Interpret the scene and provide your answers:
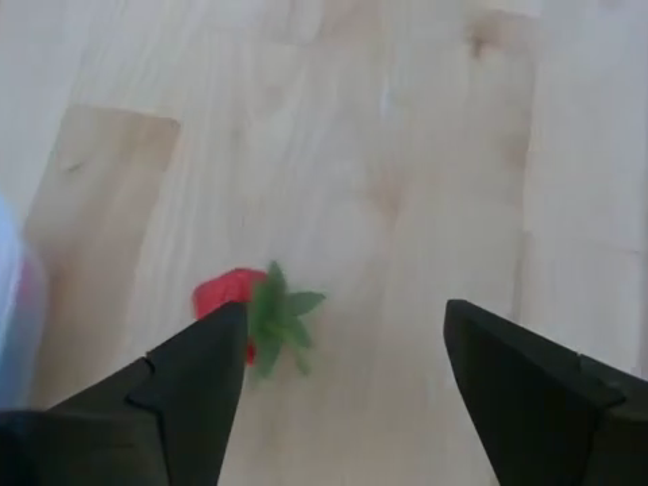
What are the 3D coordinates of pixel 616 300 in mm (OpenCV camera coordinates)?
(106, 21, 160)

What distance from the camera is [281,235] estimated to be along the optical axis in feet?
0.538

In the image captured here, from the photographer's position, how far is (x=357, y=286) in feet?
0.525

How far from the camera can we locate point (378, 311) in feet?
0.519

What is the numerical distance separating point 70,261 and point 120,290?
0.075 feet

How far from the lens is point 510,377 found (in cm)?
7.9

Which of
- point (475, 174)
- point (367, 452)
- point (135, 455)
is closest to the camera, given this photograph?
point (135, 455)

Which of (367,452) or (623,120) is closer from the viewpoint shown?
(367,452)

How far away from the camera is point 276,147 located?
0.172 m

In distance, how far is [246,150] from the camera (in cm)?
17.2

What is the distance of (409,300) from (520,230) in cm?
5.0

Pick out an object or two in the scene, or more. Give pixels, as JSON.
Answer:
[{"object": "loose strawberry", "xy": [228, 299]}]

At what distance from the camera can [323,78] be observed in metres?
0.179

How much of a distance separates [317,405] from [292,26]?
5.99 inches

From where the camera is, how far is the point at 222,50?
0.595 ft

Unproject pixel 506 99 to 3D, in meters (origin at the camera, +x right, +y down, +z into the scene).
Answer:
(0.074, -0.058, 0.178)

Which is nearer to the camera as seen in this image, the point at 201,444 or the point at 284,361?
the point at 201,444

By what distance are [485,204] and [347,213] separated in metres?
0.053
